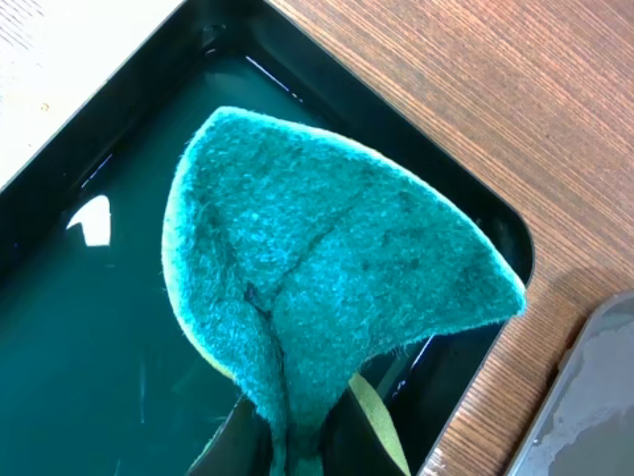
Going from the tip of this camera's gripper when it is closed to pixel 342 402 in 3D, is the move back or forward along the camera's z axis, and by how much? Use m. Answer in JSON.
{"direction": "back", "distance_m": 0.020}

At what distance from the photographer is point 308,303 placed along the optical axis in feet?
0.279

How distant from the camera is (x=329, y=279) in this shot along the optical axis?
8.4 cm

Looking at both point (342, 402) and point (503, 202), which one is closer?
point (342, 402)

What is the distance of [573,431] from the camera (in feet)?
0.761

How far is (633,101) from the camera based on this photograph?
27.4 cm

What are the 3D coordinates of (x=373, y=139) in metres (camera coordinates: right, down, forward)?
(0.026, -0.046, 0.204)

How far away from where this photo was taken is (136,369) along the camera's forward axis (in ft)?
0.602

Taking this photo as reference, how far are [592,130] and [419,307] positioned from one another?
24.5cm

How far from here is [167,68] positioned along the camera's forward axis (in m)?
0.183

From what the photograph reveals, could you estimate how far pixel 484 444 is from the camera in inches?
8.63

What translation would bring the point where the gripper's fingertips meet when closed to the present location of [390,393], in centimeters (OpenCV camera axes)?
(3.9, 4.0, 11.1)

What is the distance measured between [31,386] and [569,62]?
33.5 centimetres

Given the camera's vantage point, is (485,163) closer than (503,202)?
No

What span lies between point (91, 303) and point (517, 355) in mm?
212

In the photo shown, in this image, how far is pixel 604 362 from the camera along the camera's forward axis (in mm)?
241

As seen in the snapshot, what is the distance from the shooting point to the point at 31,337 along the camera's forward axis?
0.572ft

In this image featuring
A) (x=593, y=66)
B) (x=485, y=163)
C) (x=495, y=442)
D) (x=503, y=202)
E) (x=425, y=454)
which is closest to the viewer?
(x=425, y=454)

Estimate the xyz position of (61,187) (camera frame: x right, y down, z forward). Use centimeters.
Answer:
(-10.4, -2.1, 17.0)

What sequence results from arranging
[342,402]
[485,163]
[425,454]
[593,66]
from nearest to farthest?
[342,402], [425,454], [485,163], [593,66]

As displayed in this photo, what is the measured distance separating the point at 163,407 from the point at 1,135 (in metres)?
0.140

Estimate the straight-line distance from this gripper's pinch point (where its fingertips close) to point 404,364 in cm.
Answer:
12.7

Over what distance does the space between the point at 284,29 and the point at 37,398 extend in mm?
186

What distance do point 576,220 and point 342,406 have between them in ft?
0.764

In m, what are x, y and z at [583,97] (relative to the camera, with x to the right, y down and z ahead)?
(0.162, -0.086, 0.265)

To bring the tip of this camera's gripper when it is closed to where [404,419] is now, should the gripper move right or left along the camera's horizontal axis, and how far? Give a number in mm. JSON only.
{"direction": "right", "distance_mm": 43}

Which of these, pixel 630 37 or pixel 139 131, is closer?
pixel 139 131
